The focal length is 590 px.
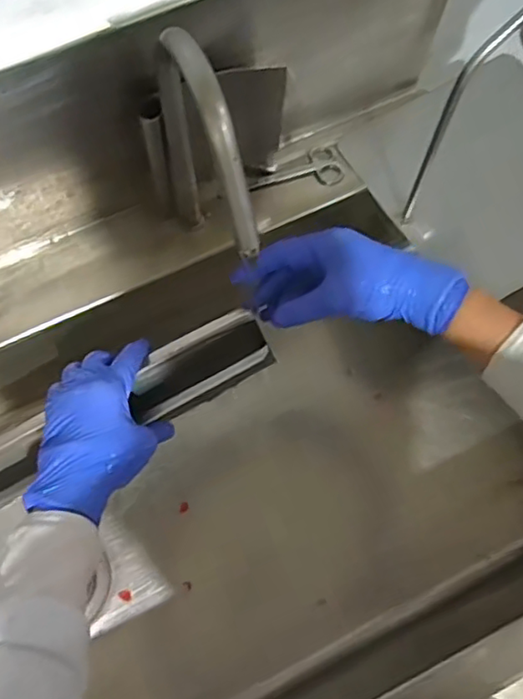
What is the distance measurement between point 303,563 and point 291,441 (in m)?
0.212

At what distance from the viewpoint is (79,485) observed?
0.418m

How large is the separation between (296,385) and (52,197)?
0.587 metres

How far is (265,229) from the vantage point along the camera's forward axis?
2.279 feet

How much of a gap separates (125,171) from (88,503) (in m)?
0.336

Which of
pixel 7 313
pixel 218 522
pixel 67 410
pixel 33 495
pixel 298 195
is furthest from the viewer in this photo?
pixel 218 522

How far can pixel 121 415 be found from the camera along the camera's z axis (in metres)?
0.457

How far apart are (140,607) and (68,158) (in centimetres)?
50.9

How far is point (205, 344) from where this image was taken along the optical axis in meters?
0.526

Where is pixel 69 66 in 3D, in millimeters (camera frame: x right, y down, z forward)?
(-157, -232, 478)

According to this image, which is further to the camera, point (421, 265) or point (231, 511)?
point (231, 511)

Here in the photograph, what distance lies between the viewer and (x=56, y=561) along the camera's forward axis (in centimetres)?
38.3

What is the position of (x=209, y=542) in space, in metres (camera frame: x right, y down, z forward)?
(-0.093, 0.339, 1.039)

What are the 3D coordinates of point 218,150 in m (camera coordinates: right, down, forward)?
(-0.029, -0.133, 0.396)

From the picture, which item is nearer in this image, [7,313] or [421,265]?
[421,265]

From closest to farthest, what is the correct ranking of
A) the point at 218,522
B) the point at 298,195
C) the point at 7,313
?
the point at 7,313, the point at 298,195, the point at 218,522

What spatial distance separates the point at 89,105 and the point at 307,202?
0.263 meters

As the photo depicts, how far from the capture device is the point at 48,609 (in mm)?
367

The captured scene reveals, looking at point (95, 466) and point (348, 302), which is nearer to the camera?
point (95, 466)

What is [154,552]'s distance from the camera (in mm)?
1003

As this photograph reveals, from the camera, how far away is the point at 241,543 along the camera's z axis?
1.050 meters

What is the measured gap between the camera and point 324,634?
101.0cm

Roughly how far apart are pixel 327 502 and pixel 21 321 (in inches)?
25.22
